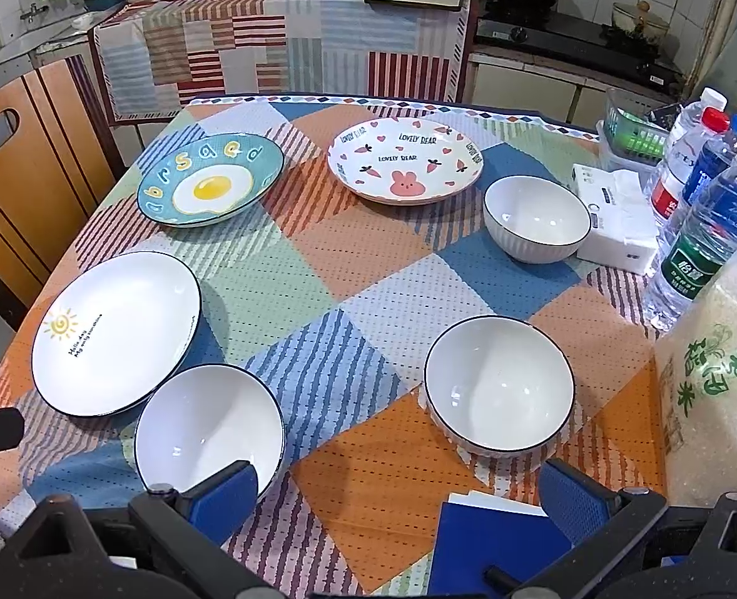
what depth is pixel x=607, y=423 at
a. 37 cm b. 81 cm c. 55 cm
a
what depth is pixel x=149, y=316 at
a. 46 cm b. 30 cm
a
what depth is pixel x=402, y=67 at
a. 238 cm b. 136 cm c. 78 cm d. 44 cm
b
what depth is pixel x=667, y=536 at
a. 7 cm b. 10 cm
a
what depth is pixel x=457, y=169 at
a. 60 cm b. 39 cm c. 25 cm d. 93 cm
a
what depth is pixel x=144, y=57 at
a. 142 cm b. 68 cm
a
